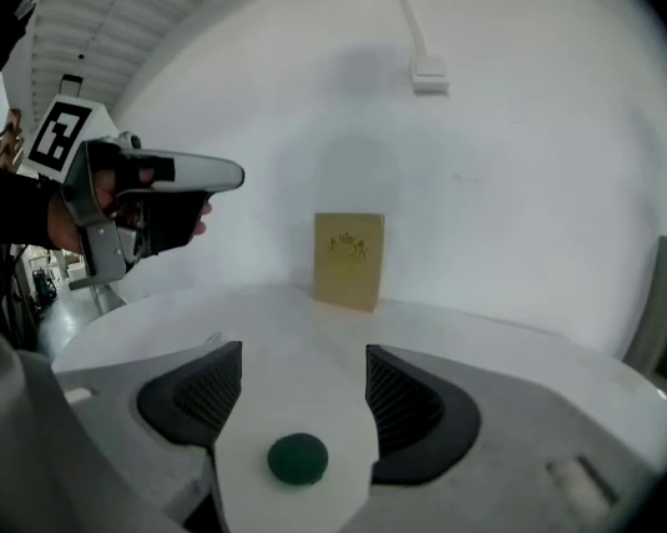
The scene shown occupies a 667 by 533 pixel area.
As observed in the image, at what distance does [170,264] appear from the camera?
781 millimetres

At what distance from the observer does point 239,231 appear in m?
0.584

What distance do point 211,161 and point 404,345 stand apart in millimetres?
384

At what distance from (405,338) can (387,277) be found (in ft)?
0.570

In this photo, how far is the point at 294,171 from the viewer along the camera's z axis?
1.568 feet

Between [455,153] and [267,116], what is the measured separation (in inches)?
20.89

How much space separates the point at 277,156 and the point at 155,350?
56.3 centimetres

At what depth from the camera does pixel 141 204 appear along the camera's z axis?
0.106 meters

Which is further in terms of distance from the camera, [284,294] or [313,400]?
[284,294]

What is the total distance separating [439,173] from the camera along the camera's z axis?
38.5cm

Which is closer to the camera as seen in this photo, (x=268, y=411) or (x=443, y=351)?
(x=268, y=411)

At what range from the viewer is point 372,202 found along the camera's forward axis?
0.447 meters

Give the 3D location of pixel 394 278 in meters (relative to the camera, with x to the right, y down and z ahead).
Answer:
(0.156, 0.031, 0.478)

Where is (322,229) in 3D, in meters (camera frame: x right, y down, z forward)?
(-0.025, -0.085, 0.430)

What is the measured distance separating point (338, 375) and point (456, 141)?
1.756ft

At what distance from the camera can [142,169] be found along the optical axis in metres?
0.083

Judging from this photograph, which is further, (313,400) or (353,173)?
(353,173)

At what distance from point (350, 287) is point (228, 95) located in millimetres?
776

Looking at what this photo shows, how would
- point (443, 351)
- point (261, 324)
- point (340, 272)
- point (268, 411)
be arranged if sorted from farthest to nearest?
point (340, 272) > point (261, 324) > point (443, 351) > point (268, 411)

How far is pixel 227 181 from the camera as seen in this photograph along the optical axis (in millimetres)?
131

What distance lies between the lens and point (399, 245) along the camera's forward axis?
1.492 feet

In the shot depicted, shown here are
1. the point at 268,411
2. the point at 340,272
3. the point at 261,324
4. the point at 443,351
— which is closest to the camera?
the point at 268,411

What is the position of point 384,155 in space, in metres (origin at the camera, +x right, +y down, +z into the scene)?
(0.129, -0.265, 0.407)
